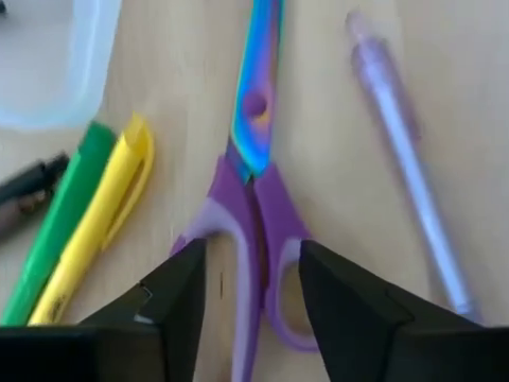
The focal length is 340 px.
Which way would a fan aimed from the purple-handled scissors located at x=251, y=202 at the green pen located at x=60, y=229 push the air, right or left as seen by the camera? Left.
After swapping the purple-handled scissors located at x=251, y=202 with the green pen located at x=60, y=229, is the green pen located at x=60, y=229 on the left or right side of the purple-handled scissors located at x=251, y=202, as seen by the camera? Right.
